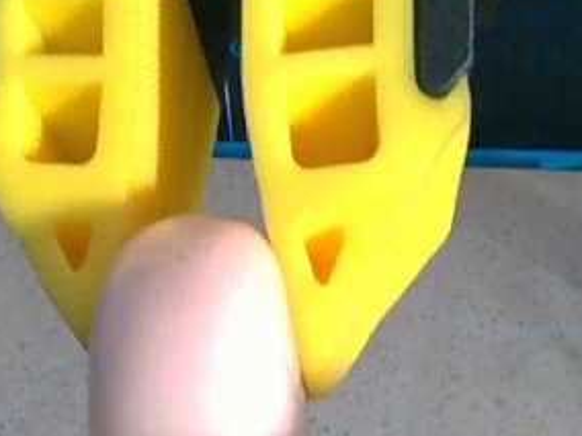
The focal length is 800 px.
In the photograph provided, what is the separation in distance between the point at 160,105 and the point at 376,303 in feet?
0.11

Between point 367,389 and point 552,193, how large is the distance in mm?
280

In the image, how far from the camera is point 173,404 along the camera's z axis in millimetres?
66

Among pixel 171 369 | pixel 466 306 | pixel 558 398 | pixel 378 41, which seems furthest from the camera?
pixel 466 306

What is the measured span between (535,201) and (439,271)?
12.7 cm

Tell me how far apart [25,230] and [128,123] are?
0.02m

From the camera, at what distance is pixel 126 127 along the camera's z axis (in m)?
0.09

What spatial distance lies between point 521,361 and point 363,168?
0.40m

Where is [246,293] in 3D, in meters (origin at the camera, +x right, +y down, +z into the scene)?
(-0.004, 0.007, 0.074)

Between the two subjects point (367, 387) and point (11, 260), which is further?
point (11, 260)

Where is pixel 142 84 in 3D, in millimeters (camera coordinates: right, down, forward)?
(-17, -15, 91)

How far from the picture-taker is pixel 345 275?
0.09 meters

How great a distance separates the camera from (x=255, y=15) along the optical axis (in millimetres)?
89

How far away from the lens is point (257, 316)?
7.3 centimetres

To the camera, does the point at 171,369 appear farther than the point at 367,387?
No

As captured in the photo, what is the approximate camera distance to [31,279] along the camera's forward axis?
58.3 centimetres

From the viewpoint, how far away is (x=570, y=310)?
1.636 feet

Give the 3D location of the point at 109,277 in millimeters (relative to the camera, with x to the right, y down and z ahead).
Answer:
(-18, 6, 76)

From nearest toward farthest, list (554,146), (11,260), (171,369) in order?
(171,369) → (11,260) → (554,146)

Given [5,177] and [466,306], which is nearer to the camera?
[5,177]

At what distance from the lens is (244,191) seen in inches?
27.18

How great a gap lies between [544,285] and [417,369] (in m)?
0.12

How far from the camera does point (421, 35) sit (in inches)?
3.40
